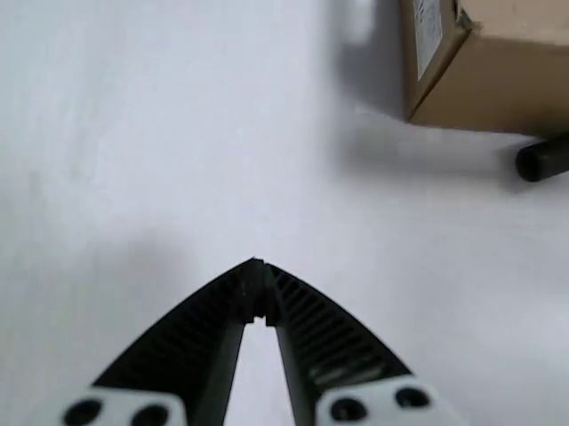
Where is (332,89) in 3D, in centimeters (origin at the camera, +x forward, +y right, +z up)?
(22.0, 2.6, 6.8)

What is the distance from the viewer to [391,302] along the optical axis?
185mm

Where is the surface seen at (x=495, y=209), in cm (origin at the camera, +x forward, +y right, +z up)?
(20.2, 10.6, 0.2)

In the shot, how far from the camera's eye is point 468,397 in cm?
17.4

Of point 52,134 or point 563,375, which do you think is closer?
point 563,375

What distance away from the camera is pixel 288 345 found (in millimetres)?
96

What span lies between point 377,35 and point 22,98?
0.196 metres

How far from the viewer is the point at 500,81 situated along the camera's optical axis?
177mm

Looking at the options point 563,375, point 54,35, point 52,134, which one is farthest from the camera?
point 54,35

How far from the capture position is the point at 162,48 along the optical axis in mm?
223

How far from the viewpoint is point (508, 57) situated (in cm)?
16.3

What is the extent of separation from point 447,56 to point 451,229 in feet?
0.264

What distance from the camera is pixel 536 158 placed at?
19.6cm

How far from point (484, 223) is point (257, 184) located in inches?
4.51

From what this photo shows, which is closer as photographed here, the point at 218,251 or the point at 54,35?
the point at 218,251

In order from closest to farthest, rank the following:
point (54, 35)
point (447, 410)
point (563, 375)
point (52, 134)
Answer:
1. point (447, 410)
2. point (563, 375)
3. point (52, 134)
4. point (54, 35)

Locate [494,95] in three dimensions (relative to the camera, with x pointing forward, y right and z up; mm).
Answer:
(186, 97, 55)

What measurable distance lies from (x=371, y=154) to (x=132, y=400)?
0.166m

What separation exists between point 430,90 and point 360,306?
0.105 metres

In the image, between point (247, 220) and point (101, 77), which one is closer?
point (247, 220)

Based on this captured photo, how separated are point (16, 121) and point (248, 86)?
119 millimetres

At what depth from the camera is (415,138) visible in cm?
21.3

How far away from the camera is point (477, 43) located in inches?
6.18
